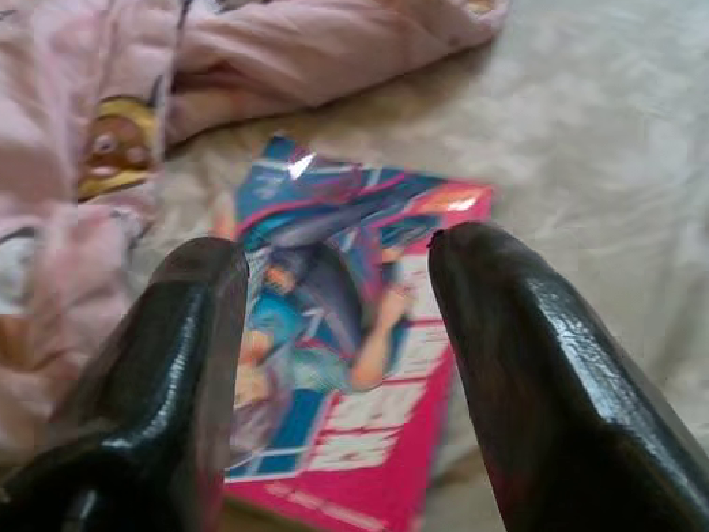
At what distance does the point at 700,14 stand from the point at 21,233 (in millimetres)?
535

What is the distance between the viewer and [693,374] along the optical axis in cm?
25.8

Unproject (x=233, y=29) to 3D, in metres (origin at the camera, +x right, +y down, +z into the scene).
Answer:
(-0.084, -0.164, 0.366)

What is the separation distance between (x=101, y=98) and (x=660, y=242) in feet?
1.151

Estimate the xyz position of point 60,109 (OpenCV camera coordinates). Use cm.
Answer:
(-18.5, -9.8, 33.0)

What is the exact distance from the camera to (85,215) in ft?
0.875

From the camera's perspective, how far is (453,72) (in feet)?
1.370

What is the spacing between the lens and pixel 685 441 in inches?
2.34

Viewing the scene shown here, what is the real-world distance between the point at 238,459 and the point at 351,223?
0.142 m

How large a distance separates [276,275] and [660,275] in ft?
0.671

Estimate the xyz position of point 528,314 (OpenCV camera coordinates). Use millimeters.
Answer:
(21, 6, 67)

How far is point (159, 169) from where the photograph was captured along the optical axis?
1.137ft

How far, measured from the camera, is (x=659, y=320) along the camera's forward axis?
0.908ft

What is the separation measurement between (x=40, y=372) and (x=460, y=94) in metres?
0.324

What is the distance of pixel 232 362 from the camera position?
0.085 meters

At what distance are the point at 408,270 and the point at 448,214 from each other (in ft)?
0.155

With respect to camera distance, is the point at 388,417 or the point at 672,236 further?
the point at 672,236

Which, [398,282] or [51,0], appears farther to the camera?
[51,0]

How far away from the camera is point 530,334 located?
66 mm

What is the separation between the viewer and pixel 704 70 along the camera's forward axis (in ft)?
1.344

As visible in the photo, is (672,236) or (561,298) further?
(672,236)

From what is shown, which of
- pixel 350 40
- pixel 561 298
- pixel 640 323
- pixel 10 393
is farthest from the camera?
pixel 350 40

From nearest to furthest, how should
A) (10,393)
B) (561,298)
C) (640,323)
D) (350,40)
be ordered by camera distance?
(561,298) < (10,393) < (640,323) < (350,40)
